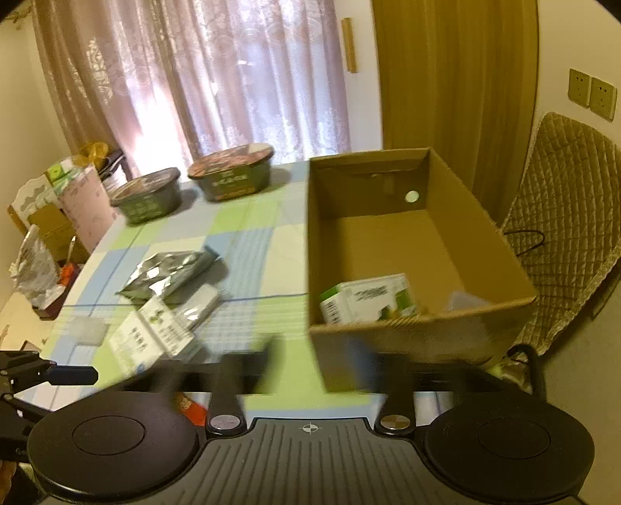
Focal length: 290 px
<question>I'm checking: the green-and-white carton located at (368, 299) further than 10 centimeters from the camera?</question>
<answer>yep</answer>
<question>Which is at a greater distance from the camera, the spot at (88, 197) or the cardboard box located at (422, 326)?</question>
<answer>spot at (88, 197)</answer>
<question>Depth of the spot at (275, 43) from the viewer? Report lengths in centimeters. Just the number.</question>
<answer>108.5</answer>
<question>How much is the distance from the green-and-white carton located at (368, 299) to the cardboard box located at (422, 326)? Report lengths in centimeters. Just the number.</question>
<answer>6.8</answer>
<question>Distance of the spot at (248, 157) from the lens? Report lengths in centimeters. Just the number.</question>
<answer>59.8</answer>
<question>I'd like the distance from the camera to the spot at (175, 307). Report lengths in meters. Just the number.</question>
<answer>0.436</answer>
